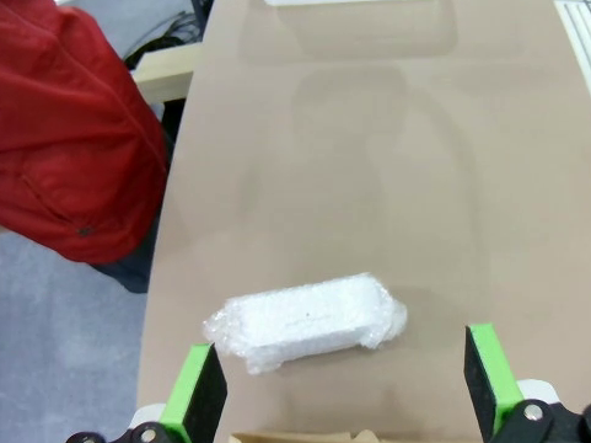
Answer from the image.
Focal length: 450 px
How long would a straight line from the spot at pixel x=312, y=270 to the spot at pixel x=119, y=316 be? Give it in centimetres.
About 129.4 centimetres.
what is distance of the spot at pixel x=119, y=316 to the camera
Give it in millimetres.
About 1566 millimetres.
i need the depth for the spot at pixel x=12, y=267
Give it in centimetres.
About 178.2 centimetres.
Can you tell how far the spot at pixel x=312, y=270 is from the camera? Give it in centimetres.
About 50.8 centimetres.
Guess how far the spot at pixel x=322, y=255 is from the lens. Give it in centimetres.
About 51.2 centimetres.
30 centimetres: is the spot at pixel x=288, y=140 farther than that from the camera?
Yep.
